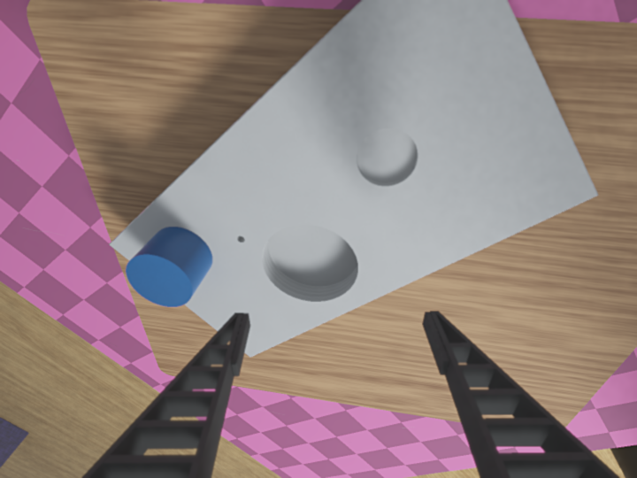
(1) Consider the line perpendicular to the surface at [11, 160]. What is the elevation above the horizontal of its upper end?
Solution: 90°
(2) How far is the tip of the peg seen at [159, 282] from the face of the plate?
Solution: 1.0in
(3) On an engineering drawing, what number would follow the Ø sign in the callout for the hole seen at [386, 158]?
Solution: 1.0in
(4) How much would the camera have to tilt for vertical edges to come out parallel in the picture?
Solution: 55°
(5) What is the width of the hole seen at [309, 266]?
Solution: 2.1in
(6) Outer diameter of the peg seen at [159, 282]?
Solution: 1.4in
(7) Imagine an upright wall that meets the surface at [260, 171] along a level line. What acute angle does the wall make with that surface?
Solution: 90°
